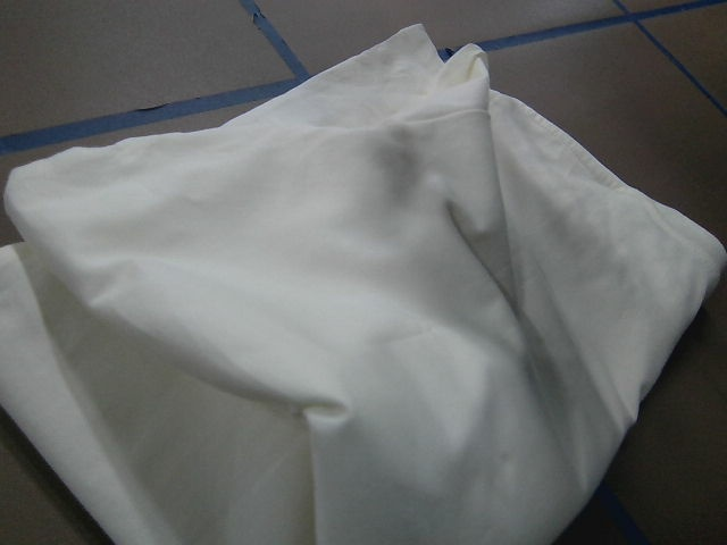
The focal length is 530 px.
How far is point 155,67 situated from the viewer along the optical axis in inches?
11.24

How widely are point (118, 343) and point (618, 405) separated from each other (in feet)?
0.771

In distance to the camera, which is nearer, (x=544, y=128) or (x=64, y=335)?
(x=64, y=335)

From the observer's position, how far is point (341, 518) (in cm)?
16.5

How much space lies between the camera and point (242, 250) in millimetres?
216

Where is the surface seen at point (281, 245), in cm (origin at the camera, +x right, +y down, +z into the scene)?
(-3.5, -1.3, 22.3)

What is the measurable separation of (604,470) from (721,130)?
0.381 m

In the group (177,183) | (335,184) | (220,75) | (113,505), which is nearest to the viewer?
(113,505)

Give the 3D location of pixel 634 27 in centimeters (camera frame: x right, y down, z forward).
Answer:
(26.6, -24.4, 51.8)

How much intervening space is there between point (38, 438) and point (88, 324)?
4.3 centimetres

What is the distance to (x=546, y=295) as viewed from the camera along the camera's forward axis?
0.953 feet

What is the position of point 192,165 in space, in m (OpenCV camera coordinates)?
(-0.075, -0.048, 0.232)

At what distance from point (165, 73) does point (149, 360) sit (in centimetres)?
16.8

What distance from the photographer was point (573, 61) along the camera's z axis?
44.3cm

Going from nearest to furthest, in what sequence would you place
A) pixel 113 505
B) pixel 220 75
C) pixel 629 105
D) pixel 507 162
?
1. pixel 113 505
2. pixel 220 75
3. pixel 507 162
4. pixel 629 105

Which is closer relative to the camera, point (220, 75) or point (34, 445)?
point (34, 445)

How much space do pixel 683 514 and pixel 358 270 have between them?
0.660 feet

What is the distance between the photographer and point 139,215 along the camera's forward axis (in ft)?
0.685

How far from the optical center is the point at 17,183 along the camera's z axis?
0.201 metres

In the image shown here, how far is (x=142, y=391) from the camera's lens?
19.6 cm

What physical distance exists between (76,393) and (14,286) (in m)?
0.046

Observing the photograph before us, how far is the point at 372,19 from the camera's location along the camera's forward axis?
37.6 centimetres

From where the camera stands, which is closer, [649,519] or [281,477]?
[281,477]
